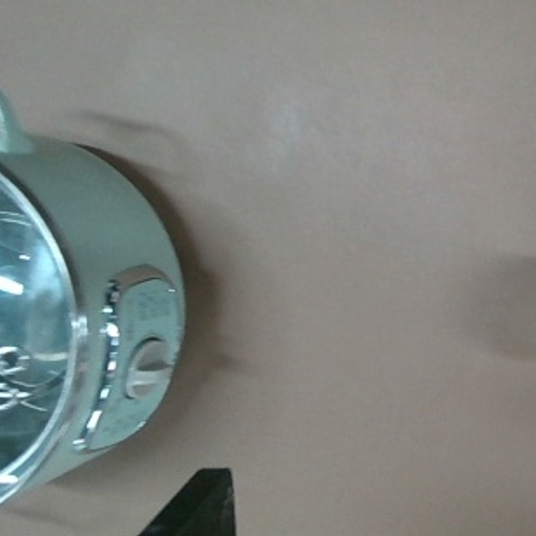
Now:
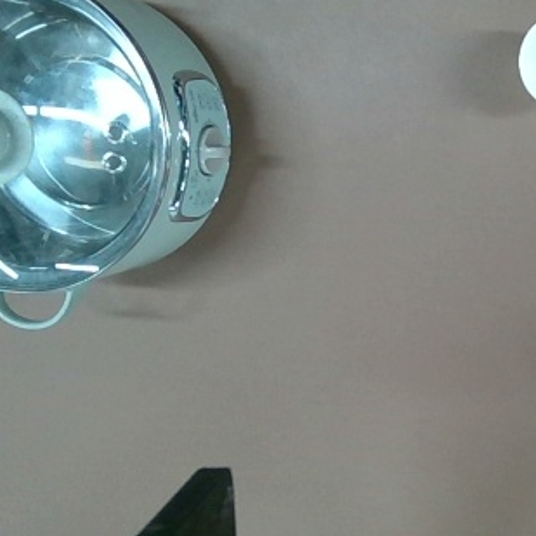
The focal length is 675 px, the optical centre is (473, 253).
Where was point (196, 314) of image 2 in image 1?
[109, 529]
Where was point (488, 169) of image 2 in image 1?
[492, 417]
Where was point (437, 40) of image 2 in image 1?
[455, 256]
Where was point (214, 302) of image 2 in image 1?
[132, 518]
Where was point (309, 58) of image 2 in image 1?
[297, 251]
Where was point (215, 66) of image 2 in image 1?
[182, 245]
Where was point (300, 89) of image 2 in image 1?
[281, 285]
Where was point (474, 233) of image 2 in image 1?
[463, 491]
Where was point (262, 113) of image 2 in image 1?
[230, 306]
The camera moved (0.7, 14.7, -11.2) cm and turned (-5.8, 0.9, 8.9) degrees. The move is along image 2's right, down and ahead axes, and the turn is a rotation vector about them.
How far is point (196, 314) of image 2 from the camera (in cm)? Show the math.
Match in image 1: (109, 529)
Lens distortion: small
Corrected for the turn = (109, 529) rotated by (5.8, -0.9, -8.9) degrees = (150, 506)
Parallax in y = 506 - 314 = 192 px
Pixels from centre = 506 - 253 = 253 px
Depth = (focal length · move down - pixels from centre · move ahead) / parallax = (675 · 14.7 - 253 · (-11.2)) / 192 = (9922.5 - (-2833.6)) / 192 = 12756.1 / 192 = 66.4 cm
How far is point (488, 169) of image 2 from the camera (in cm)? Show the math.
Match in image 1: (492, 417)
Lens distortion: small
Corrected for the turn = (492, 417) rotated by (5.8, -0.9, -8.9) degrees = (501, 342)
Parallax in y = 342 - 169 = 173 px
Pixels from centre = 342 - 253 = 89 px
Depth = (focal length · move down - pixels from centre · move ahead) / parallax = (675 · 14.7 - 89 · (-11.2)) / 173 = (9922.5 - (-996.8)) / 173 = 10919.3 / 173 = 63.1 cm
